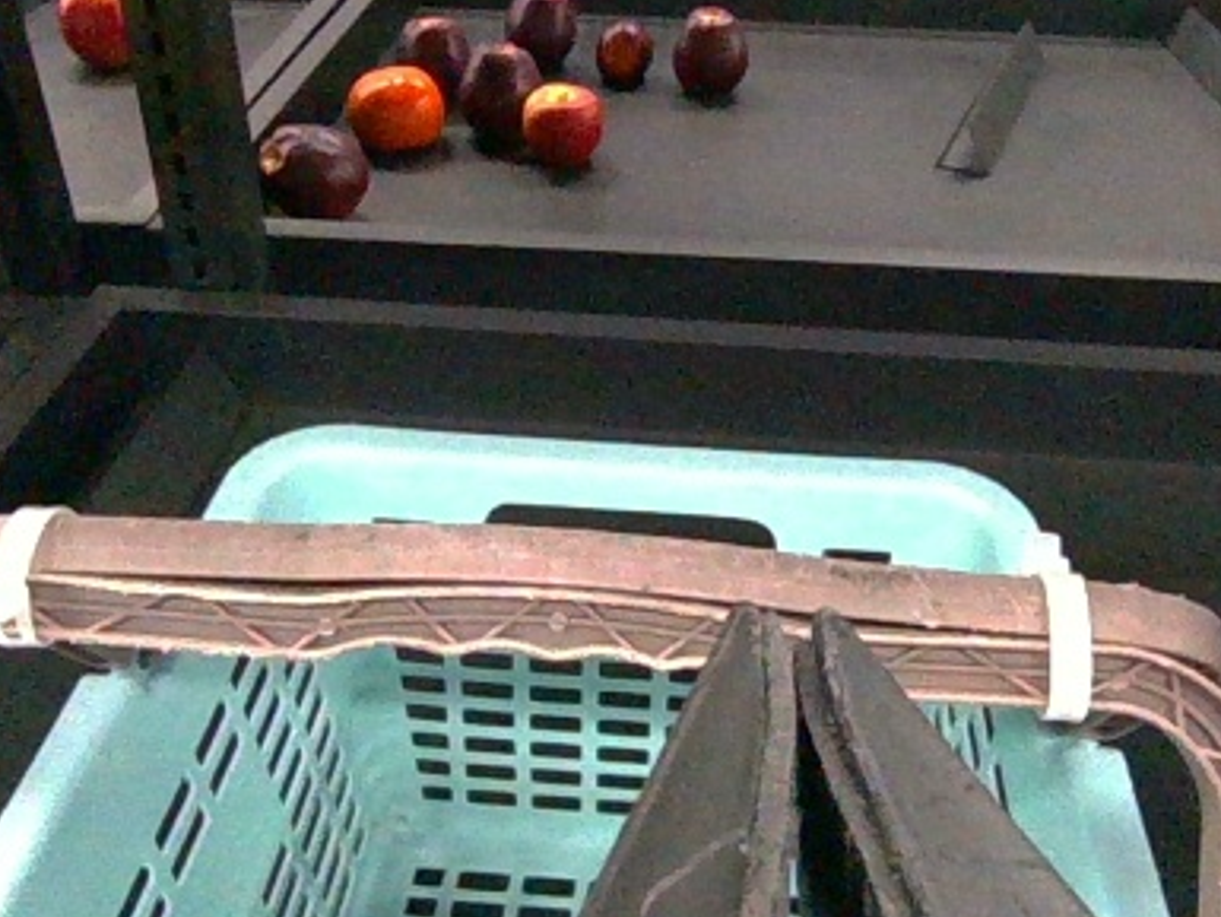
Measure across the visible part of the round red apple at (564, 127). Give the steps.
Physical span: about 7.5 cm
Edges: (564, 84), (564, 166)
Span in the image = 166 - 84 = 82 px
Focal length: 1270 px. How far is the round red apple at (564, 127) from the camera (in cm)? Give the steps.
Distance from the camera = focal length * physical span / span in the image = 1270 * 7.5 / 82 = 116.2 cm
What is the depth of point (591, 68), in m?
1.417
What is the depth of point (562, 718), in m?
0.513
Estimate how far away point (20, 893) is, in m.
0.304
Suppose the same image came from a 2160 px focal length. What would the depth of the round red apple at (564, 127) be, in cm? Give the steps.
Distance from the camera = focal length * physical span / span in the image = 2160 * 7.5 / 82 = 197.6 cm
